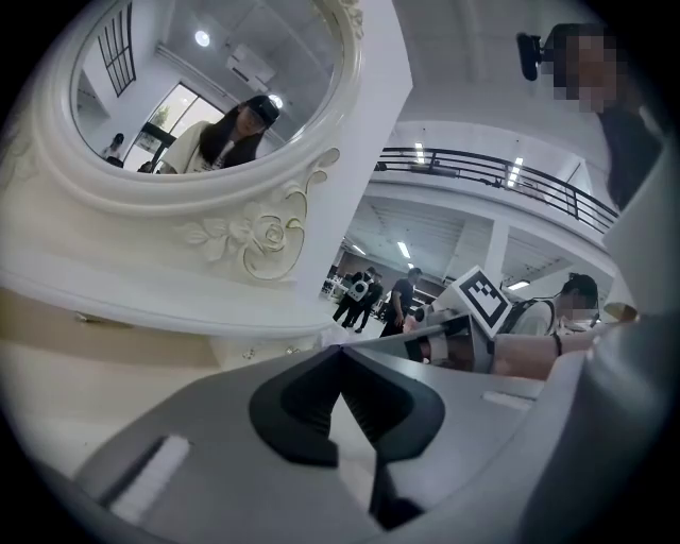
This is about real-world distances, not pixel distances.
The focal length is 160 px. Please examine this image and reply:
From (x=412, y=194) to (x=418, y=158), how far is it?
45.84 inches

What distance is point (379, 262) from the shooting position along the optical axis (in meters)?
4.797

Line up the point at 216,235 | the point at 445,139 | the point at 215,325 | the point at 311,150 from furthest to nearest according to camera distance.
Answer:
the point at 445,139 → the point at 311,150 → the point at 216,235 → the point at 215,325

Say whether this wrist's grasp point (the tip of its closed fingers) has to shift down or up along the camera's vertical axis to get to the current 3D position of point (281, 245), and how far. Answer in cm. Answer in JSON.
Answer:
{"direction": "up", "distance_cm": 9.7}

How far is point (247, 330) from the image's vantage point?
5.75 inches

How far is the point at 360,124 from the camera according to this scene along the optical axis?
0.367 m

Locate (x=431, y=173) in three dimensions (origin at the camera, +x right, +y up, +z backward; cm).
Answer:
(166.1, 174.8, -240.7)

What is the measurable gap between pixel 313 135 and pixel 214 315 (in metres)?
0.323

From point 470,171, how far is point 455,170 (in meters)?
0.314

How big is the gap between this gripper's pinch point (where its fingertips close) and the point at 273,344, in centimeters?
14.2

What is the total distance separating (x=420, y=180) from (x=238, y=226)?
2.920m

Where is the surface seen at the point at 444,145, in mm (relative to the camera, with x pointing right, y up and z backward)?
(2488, 2983, -2821)

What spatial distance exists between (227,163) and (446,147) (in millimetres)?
4645

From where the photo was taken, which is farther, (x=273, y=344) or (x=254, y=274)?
(x=254, y=274)

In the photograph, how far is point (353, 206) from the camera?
0.498 m

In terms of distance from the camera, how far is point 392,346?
0.126 m

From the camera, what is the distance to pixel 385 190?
263.8 centimetres

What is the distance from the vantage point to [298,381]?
64mm

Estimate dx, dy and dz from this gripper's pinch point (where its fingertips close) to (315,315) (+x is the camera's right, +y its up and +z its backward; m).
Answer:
(-0.053, -0.028, -0.174)

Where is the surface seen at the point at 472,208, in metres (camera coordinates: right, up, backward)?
(1.945, 0.906, -1.877)

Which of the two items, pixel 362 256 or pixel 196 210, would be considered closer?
pixel 196 210

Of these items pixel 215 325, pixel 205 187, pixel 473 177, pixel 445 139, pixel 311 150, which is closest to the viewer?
pixel 215 325

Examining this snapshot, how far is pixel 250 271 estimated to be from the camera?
0.256m

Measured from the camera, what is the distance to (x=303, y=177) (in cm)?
27.6

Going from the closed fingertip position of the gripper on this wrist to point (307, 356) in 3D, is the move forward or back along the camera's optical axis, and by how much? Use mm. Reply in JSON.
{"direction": "back", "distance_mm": 22}

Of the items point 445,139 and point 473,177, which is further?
point 445,139

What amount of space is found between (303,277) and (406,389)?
1.247 feet
